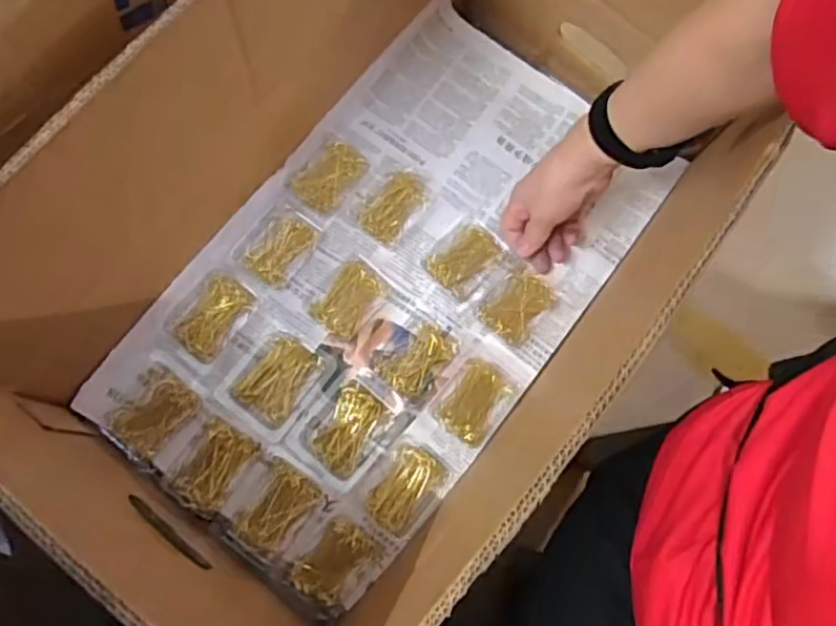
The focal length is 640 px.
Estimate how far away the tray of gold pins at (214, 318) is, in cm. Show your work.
Edges: (240, 282), (186, 351)
Actual size ~ 7.9 cm
Size in the image = sqrt((240 - 186)**2 + (351 - 282)**2) = 88 px
Depth = focal length * actual size / size in the image = 640 * 7.9 / 88 = 57.5 cm
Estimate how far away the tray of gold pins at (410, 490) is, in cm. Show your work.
Edges: (430, 452), (380, 527)
Actual size ~ 7.9 cm
Size in the image = sqrt((430 - 380)**2 + (527 - 452)**2) = 90 px
Depth = focal length * actual size / size in the image = 640 * 7.9 / 90 = 56.2 cm
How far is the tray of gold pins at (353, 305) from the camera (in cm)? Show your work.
Edges: (374, 270), (326, 330)
Actual size ~ 7.4 cm
Size in the image = sqrt((374 - 326)**2 + (330 - 270)**2) = 77 px
Depth = focal length * actual size / size in the image = 640 * 7.4 / 77 = 61.5 cm
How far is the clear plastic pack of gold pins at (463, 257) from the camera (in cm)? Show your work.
Edges: (487, 229), (438, 284)
Actual size ~ 7.1 cm
Size in the image = sqrt((487 - 438)**2 + (284 - 229)**2) = 74 px
Depth = focal length * actual size / size in the image = 640 * 7.1 / 74 = 61.4 cm
